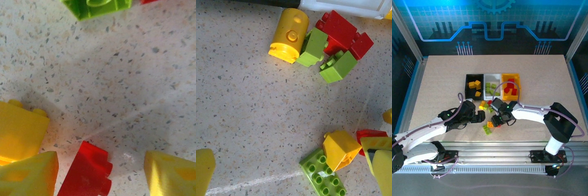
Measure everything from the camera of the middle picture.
What's the distance to the green plate at x=321, y=180 from the camera position? Reply in plain English.
=> I'd estimate 180 mm.
What's the distance to the yellow round brick at x=289, y=35 from the camera position? Reply in plain English.
=> I'd estimate 163 mm.
What length does the yellow round brick at x=289, y=35 have? Reply in plain English.
=> My estimate is 54 mm.
In the real world, how wide is the yellow round brick at x=289, y=35? Reply in plain English.
=> 31 mm or so.
